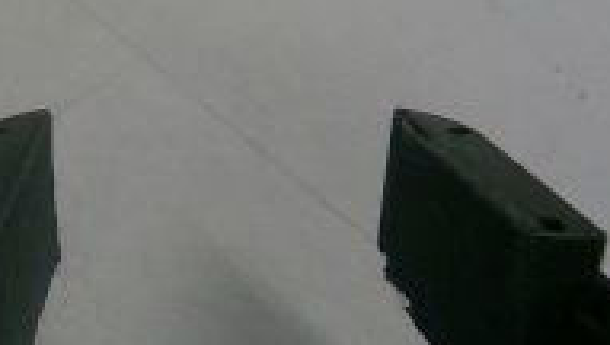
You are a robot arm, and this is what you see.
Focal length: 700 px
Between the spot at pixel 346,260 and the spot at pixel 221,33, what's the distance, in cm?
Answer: roughly 6.7cm
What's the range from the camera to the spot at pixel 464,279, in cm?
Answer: Approximately 8.7cm.
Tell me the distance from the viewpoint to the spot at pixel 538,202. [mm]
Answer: Roughly 81mm.
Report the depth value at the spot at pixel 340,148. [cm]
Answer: 16.5cm.
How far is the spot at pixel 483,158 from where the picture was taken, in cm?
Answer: That's 8.9cm.
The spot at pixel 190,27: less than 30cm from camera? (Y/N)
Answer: Y
